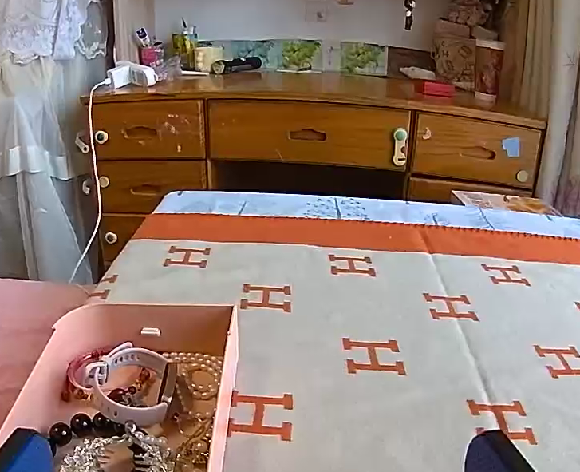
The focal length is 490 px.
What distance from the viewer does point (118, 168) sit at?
4.057 ft

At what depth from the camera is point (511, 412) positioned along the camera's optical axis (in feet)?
1.037

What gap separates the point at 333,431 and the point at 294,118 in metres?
0.942

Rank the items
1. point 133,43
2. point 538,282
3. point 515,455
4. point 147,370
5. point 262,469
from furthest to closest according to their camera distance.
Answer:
point 133,43, point 538,282, point 147,370, point 262,469, point 515,455

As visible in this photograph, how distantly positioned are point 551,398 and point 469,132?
0.895 meters

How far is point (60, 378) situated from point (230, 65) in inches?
52.13

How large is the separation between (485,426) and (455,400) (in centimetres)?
3.2

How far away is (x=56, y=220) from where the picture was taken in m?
1.256

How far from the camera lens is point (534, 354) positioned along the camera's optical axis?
0.377 m

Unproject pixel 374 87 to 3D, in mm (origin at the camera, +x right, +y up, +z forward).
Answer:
(233, 407, 1290)

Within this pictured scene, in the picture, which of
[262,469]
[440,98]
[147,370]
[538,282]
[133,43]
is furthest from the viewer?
[133,43]

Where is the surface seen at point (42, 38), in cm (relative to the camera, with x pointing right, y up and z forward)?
(-66.8, 57.0, 116.7)

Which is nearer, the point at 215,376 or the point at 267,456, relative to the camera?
the point at 267,456

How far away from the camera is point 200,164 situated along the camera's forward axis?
122.1cm

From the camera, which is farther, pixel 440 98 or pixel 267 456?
pixel 440 98

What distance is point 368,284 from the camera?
47.6 cm

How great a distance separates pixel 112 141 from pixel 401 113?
724 mm

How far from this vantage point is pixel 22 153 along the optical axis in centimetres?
114.1

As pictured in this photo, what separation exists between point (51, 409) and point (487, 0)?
5.141 feet

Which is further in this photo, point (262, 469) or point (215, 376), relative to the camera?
point (215, 376)

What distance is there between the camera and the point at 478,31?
1.378 metres

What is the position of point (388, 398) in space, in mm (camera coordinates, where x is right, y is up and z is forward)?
(72, -114, 333)

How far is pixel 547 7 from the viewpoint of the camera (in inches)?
39.63
